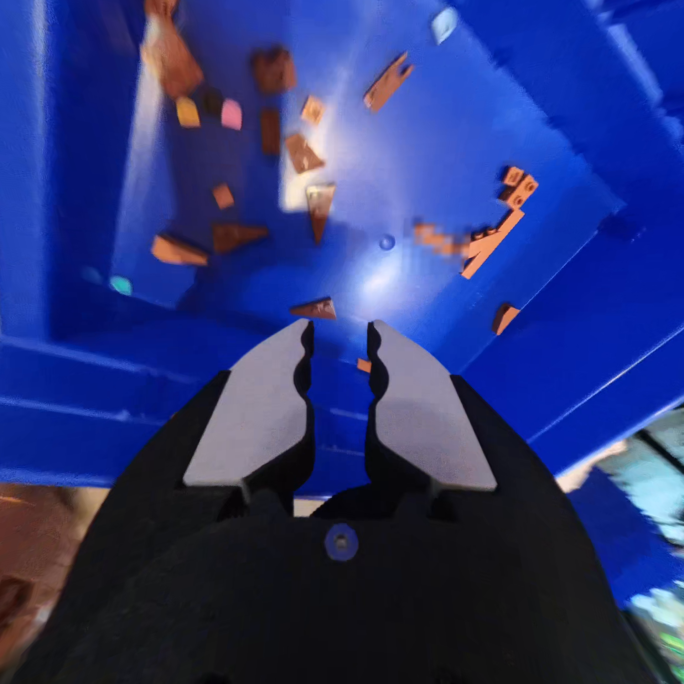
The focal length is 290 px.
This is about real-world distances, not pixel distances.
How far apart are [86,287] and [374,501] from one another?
0.16 meters

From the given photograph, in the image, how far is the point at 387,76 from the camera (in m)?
0.12

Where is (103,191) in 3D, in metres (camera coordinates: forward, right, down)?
(0.119, -0.099, -0.062)

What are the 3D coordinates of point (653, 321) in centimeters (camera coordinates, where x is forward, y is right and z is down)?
(16.1, 17.5, -1.2)

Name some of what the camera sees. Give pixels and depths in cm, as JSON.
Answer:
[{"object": "bin", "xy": [555, 111], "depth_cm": 14.0}, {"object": "wedge", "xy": [314, 309], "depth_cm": 18.5}]

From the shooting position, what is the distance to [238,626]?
41 mm

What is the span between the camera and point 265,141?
130mm

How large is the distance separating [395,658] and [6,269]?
157 mm

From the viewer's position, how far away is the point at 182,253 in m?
0.15

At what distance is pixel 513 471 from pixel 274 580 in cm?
5.5

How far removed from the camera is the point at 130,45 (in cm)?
10.2

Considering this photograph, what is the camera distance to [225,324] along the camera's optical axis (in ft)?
0.60

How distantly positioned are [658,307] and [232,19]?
247 mm

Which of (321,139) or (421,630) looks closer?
(421,630)

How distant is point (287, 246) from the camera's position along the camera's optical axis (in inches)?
6.36

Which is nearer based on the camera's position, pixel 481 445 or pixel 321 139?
pixel 481 445

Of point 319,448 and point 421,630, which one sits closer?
point 421,630

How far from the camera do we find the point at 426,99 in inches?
5.25
